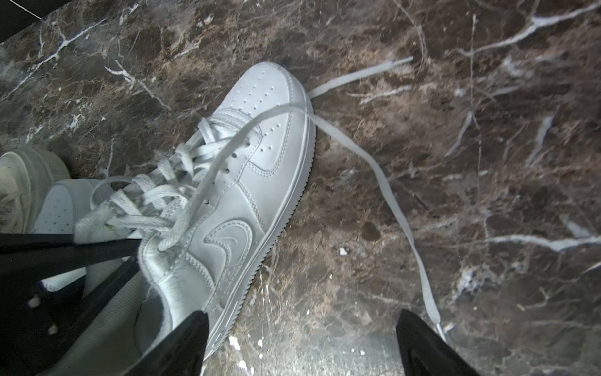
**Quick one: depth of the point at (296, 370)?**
7.7 in.

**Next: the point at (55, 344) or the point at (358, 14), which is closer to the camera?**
The point at (55, 344).

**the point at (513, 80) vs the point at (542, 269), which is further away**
The point at (513, 80).

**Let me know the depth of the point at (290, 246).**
8.6 in.

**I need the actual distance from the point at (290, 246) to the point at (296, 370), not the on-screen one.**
4.1 in.

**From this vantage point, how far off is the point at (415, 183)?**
7.7 in.

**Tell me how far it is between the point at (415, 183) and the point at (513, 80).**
4.5 in.

